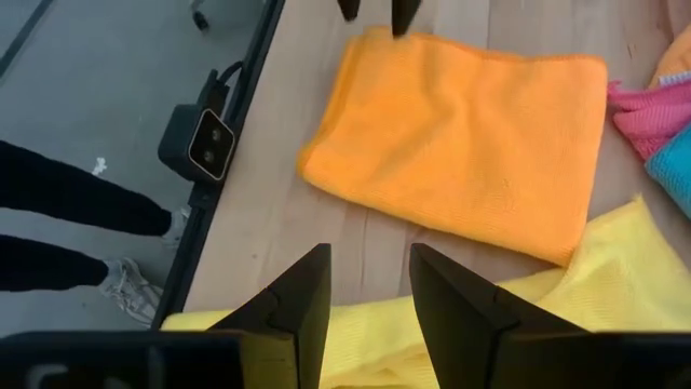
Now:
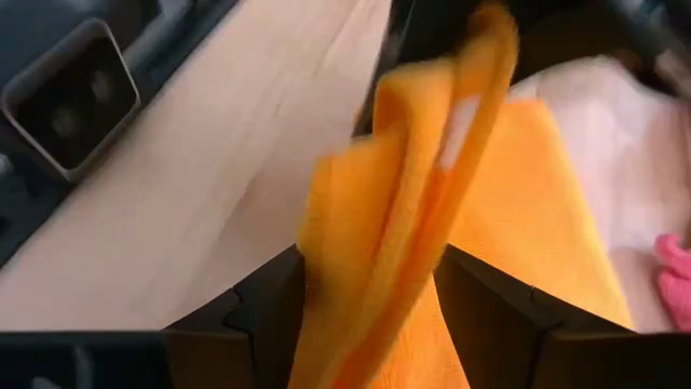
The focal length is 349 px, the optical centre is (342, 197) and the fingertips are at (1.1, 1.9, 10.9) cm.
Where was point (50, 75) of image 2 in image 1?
[194, 137]
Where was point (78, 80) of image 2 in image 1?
[207, 137]
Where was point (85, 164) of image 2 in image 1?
[224, 171]
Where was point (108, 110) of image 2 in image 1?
[222, 145]
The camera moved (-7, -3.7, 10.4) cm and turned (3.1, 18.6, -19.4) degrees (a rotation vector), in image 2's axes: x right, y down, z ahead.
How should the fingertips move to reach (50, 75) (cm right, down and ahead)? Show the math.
In image 1: (194, 137)
Lens distortion: small, but the parallax is too slight for a reliable depth
Depth ≈ 10.1 cm
Right of the camera ≈ -8.6 cm
Down from the camera ≈ -3.6 cm
Offset = (right, down, depth) − fingertips = (-8.6, -3.6, 10.1) − (1.1, 1.9, 10.9) = (-9.7, -5.5, -0.8) cm
Between the fingers? no
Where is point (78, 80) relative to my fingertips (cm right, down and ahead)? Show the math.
In image 1: (207, 137)
Lens distortion: small, but the parallax is too slight for a reliable depth
Depth ≈ 11.1 cm
Right of the camera = (x − centre x) × depth ÷ focal length = (78 − 342) × 11.1 ÷ 349 = -8.4 cm
Down from the camera = (y − centre y) × depth ÷ focal length = (80 − 197) × 11.1 ÷ 349 = -3.7 cm
Offset = (right, down, depth) − fingertips = (-8.4, -3.7, 11.1) − (1.1, 1.9, 10.9) = (-9.5, -5.6, 0.2) cm
Between the fingers? no
